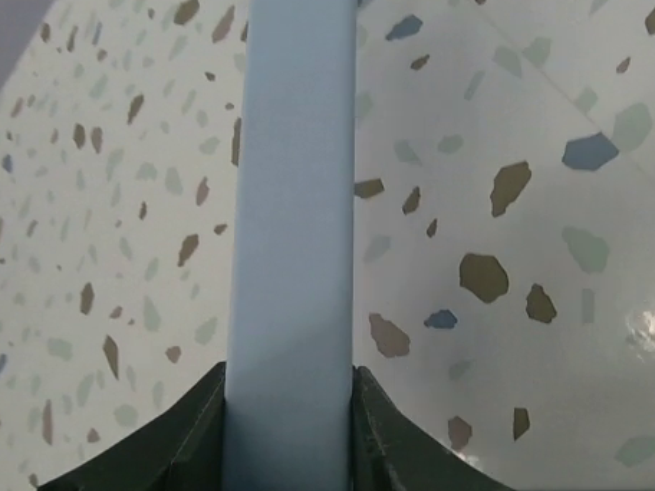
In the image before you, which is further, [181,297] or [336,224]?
[181,297]

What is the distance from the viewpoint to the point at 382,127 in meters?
0.222

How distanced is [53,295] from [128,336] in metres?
0.089

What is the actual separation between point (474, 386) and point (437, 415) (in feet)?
0.054

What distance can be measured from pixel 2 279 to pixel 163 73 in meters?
0.202

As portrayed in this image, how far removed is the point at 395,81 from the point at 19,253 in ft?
0.995

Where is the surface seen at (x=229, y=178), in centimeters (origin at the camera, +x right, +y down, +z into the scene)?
(-4.7, -3.2, 27.0)

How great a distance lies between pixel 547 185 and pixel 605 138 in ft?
0.069

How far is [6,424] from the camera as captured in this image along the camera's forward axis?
0.358 m

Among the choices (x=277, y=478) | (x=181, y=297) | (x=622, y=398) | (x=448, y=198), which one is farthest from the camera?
(x=181, y=297)

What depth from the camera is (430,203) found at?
203mm

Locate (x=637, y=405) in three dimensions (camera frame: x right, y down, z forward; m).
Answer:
(0.085, 0.044, 0.151)

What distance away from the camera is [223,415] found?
0.333 feet

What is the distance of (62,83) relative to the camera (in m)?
0.396

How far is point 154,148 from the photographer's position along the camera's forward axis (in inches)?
12.33

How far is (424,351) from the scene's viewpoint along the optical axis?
7.56 inches

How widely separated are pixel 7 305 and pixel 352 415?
366mm

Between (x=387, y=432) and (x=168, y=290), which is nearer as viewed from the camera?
(x=387, y=432)

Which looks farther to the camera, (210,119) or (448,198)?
(210,119)

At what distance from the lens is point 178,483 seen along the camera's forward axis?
7.3 cm

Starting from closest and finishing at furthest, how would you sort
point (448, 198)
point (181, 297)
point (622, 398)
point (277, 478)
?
point (277, 478)
point (622, 398)
point (448, 198)
point (181, 297)

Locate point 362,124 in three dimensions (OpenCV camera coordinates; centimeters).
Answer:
(1.4, -4.8, 22.9)

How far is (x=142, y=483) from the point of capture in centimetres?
7.1
